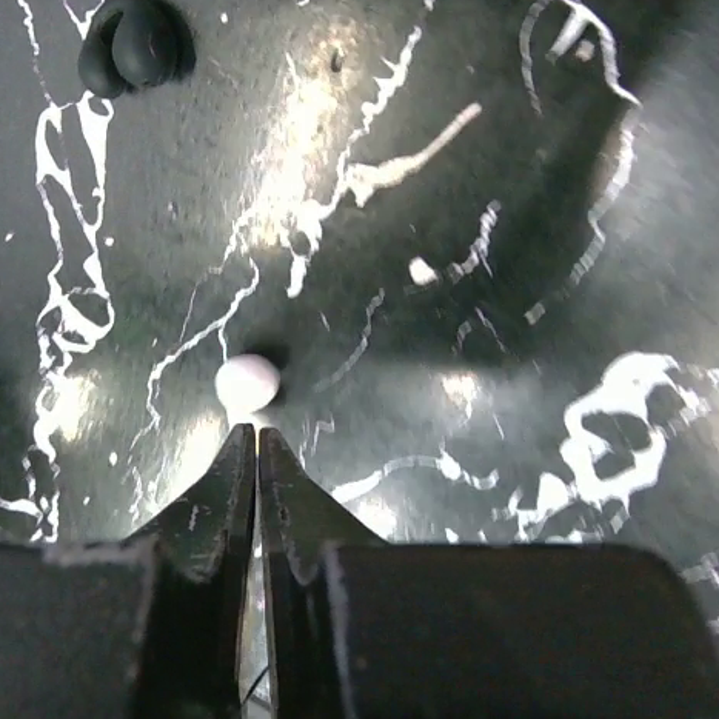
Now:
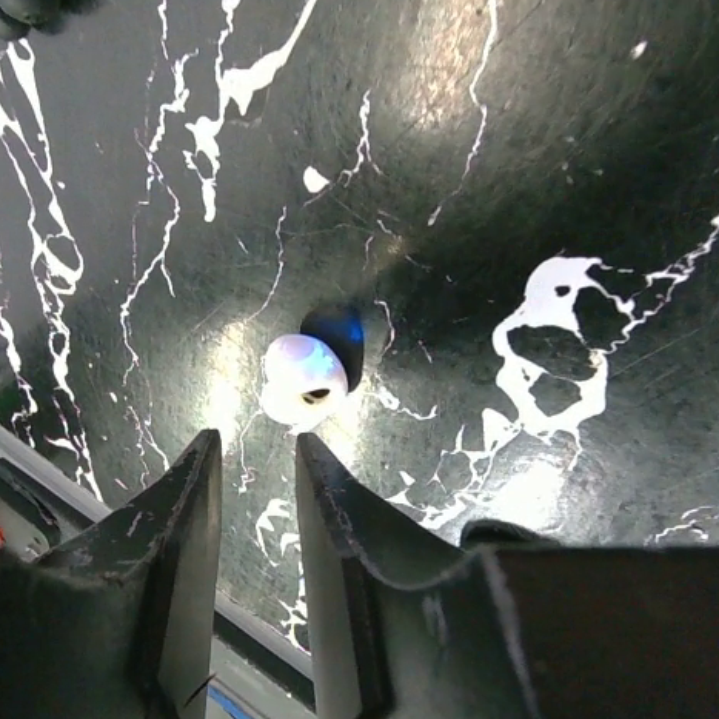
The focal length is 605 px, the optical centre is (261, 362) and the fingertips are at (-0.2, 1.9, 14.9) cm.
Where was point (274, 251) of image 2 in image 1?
[360, 328]
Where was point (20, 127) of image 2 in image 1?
[71, 178]
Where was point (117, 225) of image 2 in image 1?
[173, 288]
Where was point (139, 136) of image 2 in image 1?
[228, 207]
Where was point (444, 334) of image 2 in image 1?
[520, 412]
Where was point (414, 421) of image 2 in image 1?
[473, 485]
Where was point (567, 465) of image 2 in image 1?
[613, 529]
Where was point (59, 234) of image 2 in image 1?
[89, 289]
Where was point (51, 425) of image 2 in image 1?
[10, 487]
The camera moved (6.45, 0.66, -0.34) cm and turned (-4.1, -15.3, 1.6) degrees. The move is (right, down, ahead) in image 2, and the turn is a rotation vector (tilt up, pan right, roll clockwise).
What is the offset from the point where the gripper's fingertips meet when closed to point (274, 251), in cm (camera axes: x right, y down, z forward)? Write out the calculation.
Match in image 1: (360, 328)
Lens distortion: small
Corrected for the turn = (360, 328) rotated by (4.1, 15.3, -1.6) degrees = (538, 274)
Parallax in x = 538 - 274 = 264 px
Pixels from centre = 538 - 261 = 277 px
Depth = (focal length * move right - pixels from centre * move ahead) / parallax = (605 * 6.45 - 277 * (-0.34)) / 264 = (3902.25 - (-94.18)) / 264 = 3996.43 / 264 = 15.1 cm
Right of the camera = (x - centre x) * depth / focal length = (274 - 261) * 15.1 / 605 = 0.3 cm
Down from the camera = (y - centre y) * depth / focal length = (251 - 362) * 15.1 / 605 = -2.8 cm
From the fingertips = (right, down, depth) - fingertips = (0.3, -2.8, 15.1) - (-0.2, 1.9, 14.9) = (0.5, -4.7, 0.2) cm
Would the fingertips close on that exact spot? no
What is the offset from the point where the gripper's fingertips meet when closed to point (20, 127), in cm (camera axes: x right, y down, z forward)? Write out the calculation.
Match in image 1: (71, 178)
Lens distortion: small
Corrected for the turn = (71, 178) rotated by (4.1, 15.3, -1.6) degrees = (231, 142)
Parallax in x = 231 - 20 = 211 px
Pixels from centre = 231 - 261 = -30 px
Depth = (focal length * move right - pixels from centre * move ahead) / parallax = (605 * 6.45 - (-30) * (-0.34)) / 211 = (3902.25 - 10.2) / 211 = 3892.05 / 211 = 18.4 cm
Right of the camera = (x - centre x) * depth / focal length = (20 - 261) * 18.4 / 605 = -7.3 cm
Down from the camera = (y - centre y) * depth / focal length = (127 - 362) * 18.4 / 605 = -7.1 cm
From the fingertips = (right, down, depth) - fingertips = (-7.3, -7.1, 18.4) - (-0.2, 1.9, 14.9) = (-7.1, -9.0, 3.5) cm
Would the fingertips close on that exact spot? no
